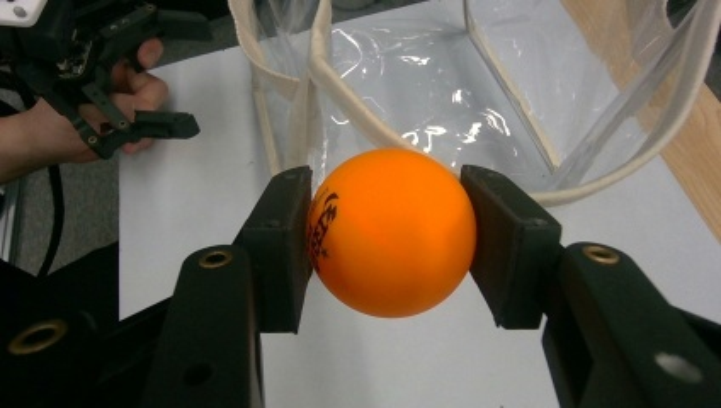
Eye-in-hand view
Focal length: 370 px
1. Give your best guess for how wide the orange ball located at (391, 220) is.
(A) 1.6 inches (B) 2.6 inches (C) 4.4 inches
A
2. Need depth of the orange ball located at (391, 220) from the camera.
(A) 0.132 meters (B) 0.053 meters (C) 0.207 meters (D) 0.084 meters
D
